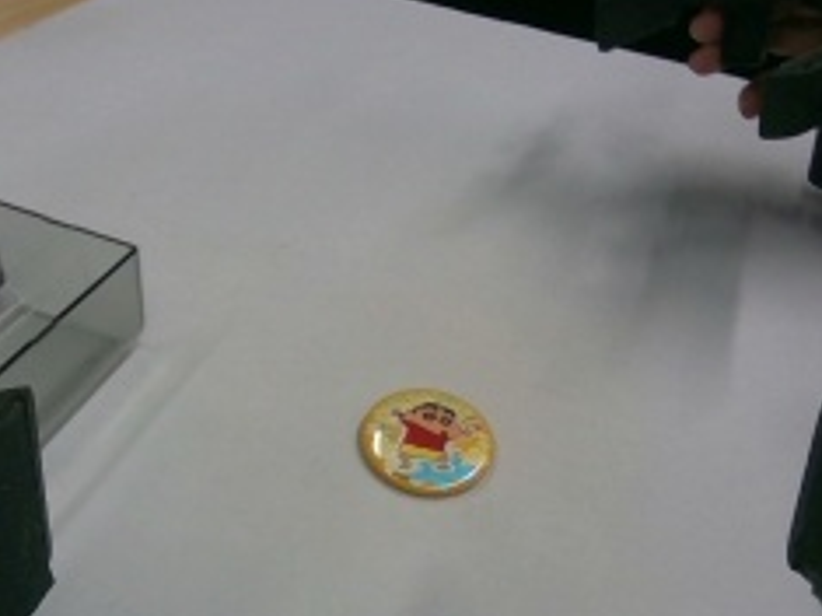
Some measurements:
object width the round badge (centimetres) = 4
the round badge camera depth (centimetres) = 25
